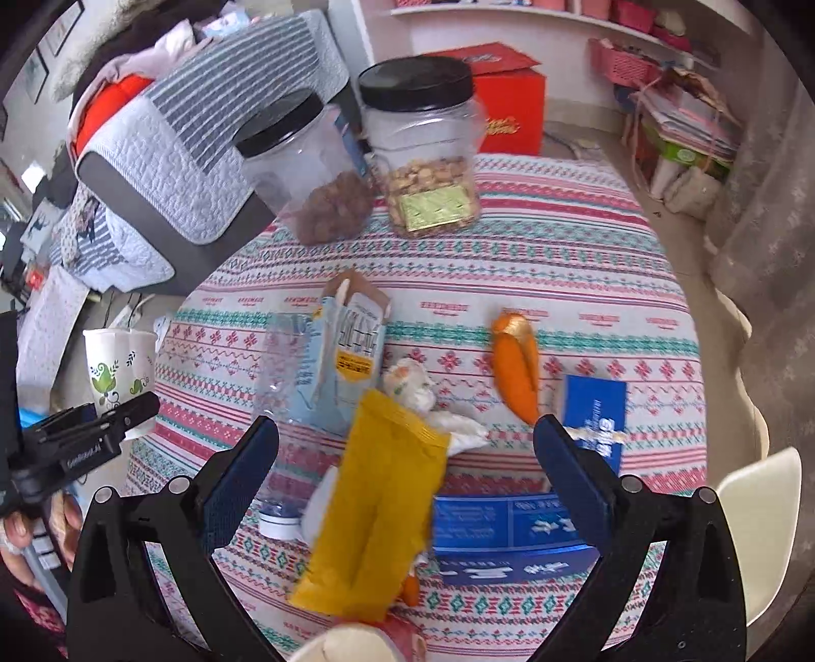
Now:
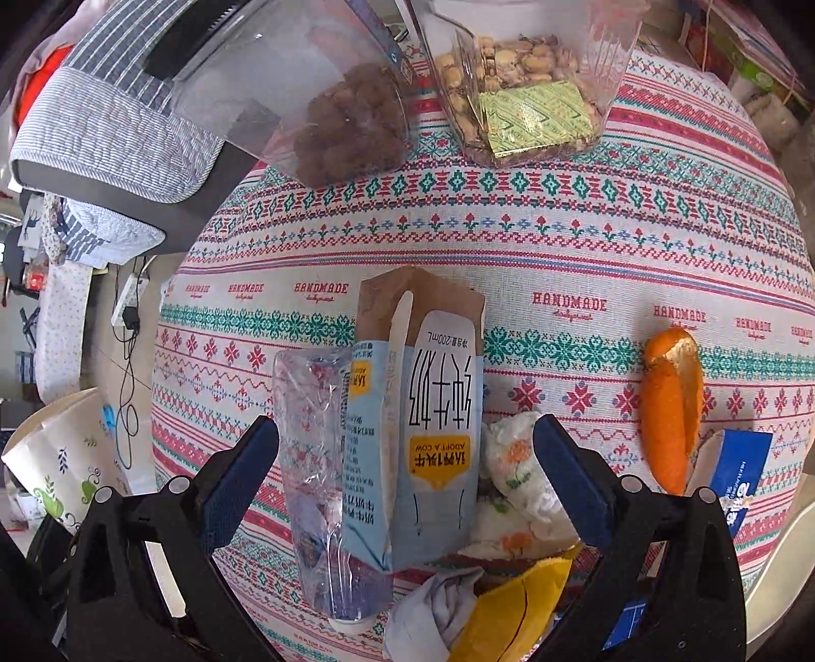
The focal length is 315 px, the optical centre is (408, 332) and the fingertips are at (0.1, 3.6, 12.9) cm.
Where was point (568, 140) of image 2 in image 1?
[454, 220]
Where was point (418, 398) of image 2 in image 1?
[345, 333]
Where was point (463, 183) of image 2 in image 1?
[390, 246]
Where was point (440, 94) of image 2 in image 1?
[385, 195]
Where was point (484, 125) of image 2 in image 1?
[403, 213]
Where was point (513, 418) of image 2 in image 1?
[401, 361]
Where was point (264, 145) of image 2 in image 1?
[276, 216]
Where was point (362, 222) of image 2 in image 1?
[331, 266]
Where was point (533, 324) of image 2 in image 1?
[420, 318]
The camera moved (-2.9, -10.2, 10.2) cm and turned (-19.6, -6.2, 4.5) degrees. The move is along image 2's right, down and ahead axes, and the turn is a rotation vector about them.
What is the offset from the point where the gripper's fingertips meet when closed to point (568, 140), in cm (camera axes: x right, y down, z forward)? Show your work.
In image 1: (454, 220)
Lens distortion: too large to triangulate
Depth ≈ 13.7 cm
Right of the camera ≈ 9.1 cm
Down from the camera ≈ -10.9 cm
Offset = (right, down, depth) − fingertips = (9.1, -10.9, 13.7) − (0.1, 3.6, 12.9) = (9.0, -14.5, 0.8) cm
If I closed now, would that point be between the fingertips? no
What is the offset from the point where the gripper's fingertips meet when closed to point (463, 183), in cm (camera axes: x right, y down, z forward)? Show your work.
In image 1: (390, 246)
Lens distortion: too large to triangulate
Depth ≈ 16.6 cm
Right of the camera ≈ 3.2 cm
Down from the camera ≈ -8.7 cm
Offset = (right, down, depth) − fingertips = (3.2, -8.7, 16.6) − (0.1, 3.6, 12.9) = (3.1, -12.3, 3.7) cm
If I closed now, would that point be between the fingertips? no
